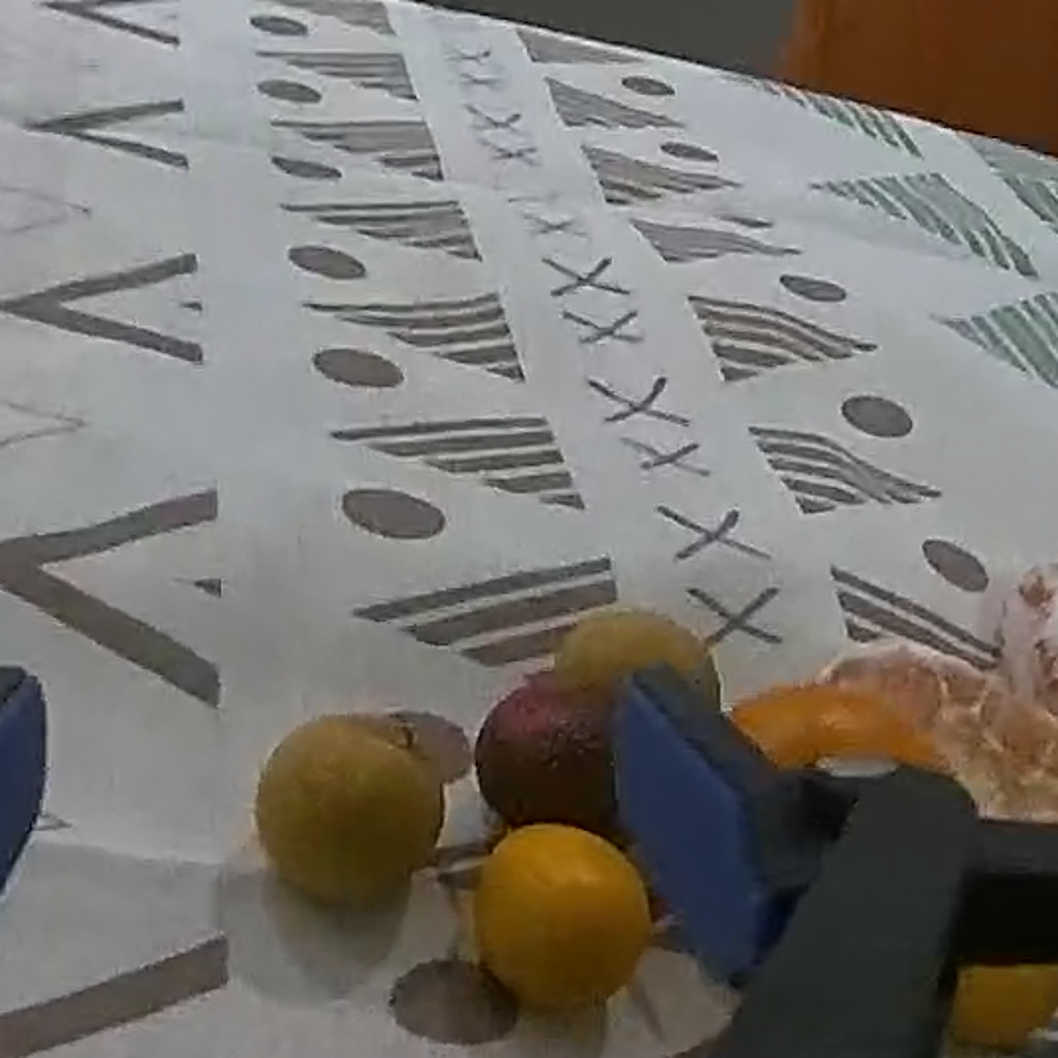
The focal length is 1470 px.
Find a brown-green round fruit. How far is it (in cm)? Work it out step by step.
Location: (348, 808)
Endpoints: (255, 812), (443, 812)
Size in the image = 443 − 255 = 188 px
True size ≈ 2.5 cm
Distance = focal length × true size / size in the image = 1470 × 2.5 / 188 = 19.5 cm
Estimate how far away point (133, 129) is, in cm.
37.5
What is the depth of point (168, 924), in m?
0.186
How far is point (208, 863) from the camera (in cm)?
19.6
